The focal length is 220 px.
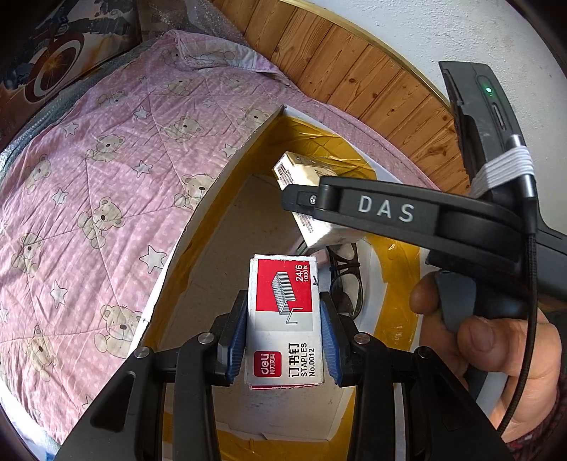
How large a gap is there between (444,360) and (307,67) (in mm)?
580

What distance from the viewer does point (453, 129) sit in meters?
0.379

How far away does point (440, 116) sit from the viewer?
36.9 centimetres

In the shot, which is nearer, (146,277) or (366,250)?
(146,277)

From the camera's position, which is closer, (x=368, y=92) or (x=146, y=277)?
(x=146, y=277)

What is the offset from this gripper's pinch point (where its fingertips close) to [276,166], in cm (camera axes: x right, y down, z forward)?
(-0.5, -9.2, 3.3)

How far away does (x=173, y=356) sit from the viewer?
7.1cm

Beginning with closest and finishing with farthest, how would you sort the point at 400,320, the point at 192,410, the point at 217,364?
the point at 192,410
the point at 217,364
the point at 400,320

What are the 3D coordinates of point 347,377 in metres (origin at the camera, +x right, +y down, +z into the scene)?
(0.023, 0.049, 0.065)

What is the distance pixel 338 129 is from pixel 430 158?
0.964 feet

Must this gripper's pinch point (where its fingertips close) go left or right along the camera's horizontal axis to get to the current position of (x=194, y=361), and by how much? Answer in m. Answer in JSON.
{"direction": "left", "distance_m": 0.031}

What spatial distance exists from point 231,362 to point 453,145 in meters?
0.660

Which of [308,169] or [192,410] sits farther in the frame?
[308,169]

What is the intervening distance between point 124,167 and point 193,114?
15.0 cm

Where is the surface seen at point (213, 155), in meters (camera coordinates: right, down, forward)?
(-0.098, -0.120, 0.279)

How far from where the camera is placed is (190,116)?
0.952ft

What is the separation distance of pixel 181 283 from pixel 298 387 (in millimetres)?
123

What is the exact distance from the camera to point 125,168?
8.53 inches

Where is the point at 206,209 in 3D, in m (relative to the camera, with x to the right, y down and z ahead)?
(-0.053, -0.021, 0.143)

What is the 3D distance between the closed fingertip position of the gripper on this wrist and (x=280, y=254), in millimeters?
129

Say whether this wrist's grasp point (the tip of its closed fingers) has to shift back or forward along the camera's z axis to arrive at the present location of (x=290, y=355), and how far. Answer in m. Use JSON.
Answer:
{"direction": "back", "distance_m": 0.037}

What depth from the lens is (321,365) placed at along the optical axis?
0.092 metres

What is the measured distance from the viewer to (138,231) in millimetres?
200

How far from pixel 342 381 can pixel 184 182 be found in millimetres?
262

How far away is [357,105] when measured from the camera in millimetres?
446

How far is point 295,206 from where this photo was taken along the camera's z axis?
140 millimetres

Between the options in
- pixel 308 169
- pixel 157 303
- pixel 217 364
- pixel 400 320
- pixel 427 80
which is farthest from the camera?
pixel 427 80
